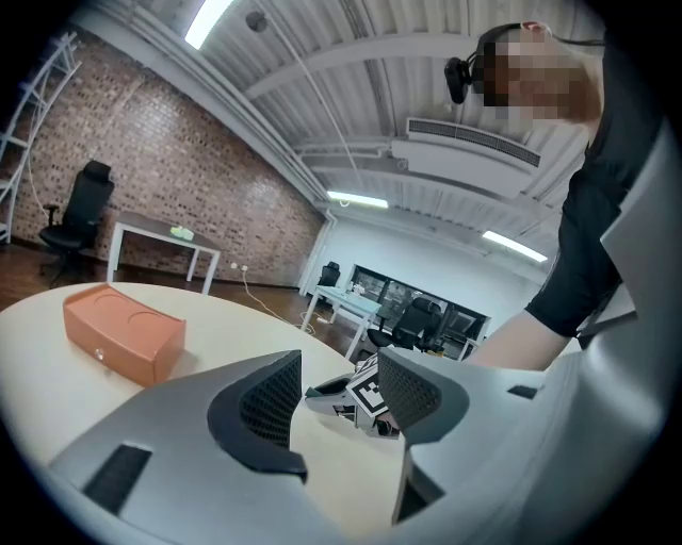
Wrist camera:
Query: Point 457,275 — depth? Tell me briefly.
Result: 11.1 feet.
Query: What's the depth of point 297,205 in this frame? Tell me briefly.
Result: Maybe 11.7 feet.
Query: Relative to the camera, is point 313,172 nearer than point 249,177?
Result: no
